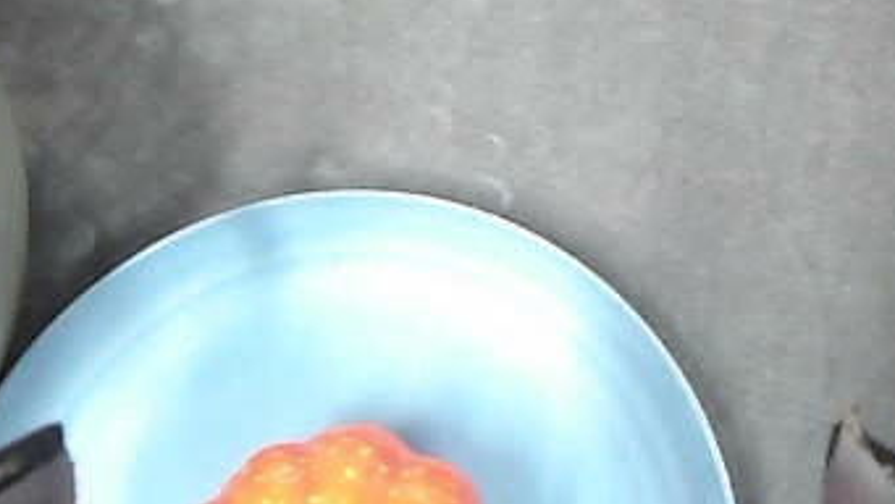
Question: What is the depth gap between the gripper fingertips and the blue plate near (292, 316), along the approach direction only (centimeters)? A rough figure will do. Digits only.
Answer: 19

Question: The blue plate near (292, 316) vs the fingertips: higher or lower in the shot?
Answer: higher

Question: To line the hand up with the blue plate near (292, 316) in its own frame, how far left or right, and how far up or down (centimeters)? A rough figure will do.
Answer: left 4; down 7

